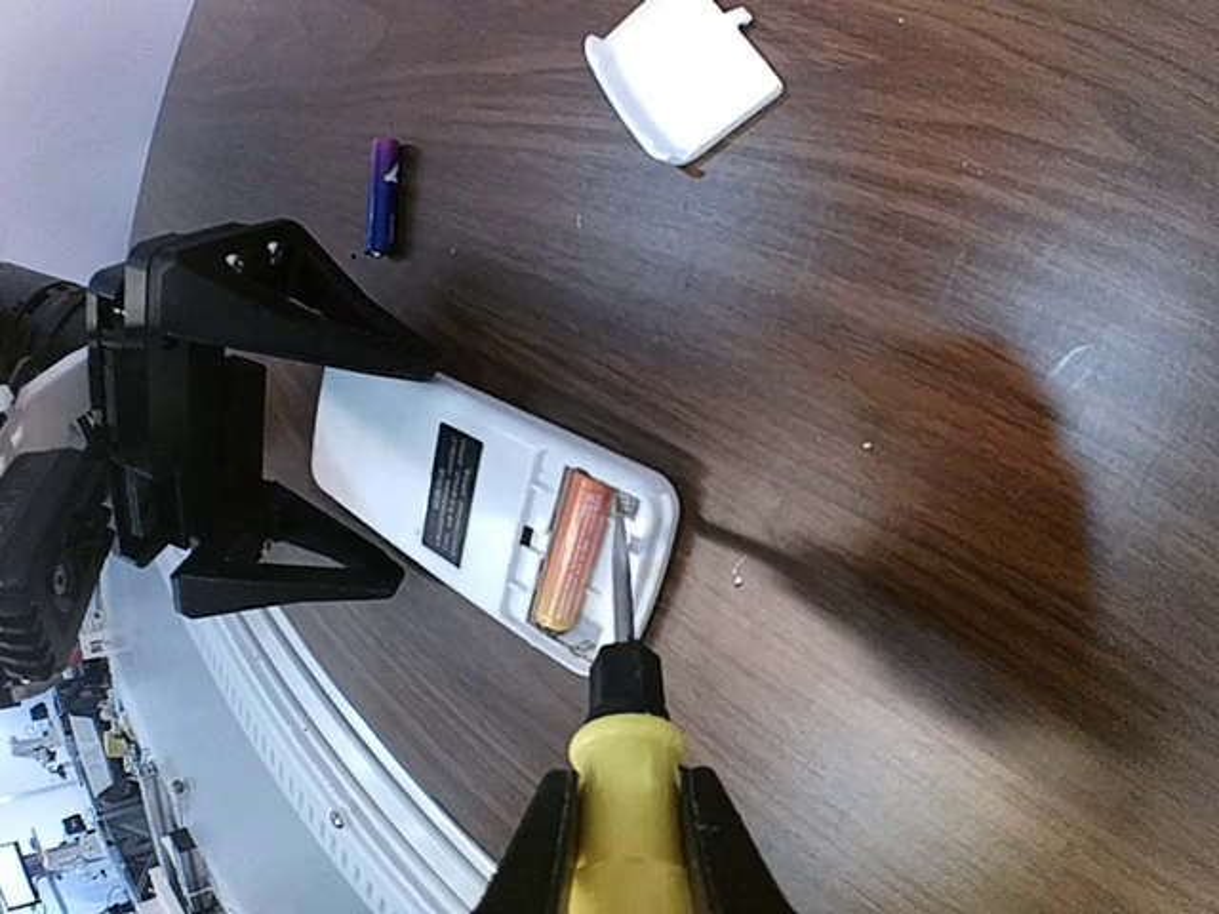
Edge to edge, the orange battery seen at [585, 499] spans 1.1 cm.
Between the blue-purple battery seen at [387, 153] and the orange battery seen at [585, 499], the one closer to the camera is the orange battery.
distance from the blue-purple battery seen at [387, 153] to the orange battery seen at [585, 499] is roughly 14.8 cm
